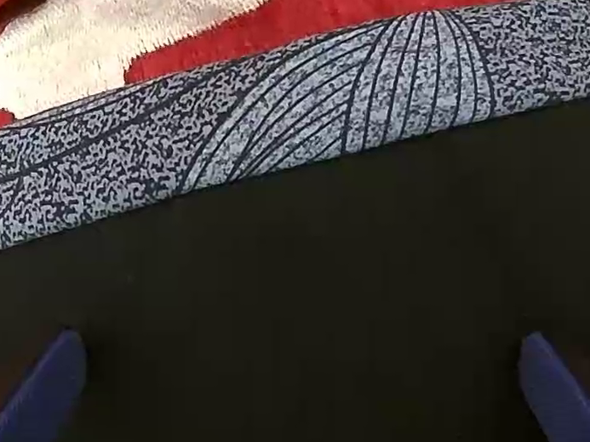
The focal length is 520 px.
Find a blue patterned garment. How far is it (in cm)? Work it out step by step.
Location: (369, 86)
Edge pixels: (226, 62), (254, 176)
Size in pixels = sqrt((254 - 226)**2 + (176 - 62)**2) = 117 px
Real size ~ 3.1 cm
Distance from the camera = focal length * real size / size in pixels = 520 * 3.1 / 117 = 13.8 cm
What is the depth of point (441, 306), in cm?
11.5
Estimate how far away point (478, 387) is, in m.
0.108
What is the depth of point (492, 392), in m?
0.107
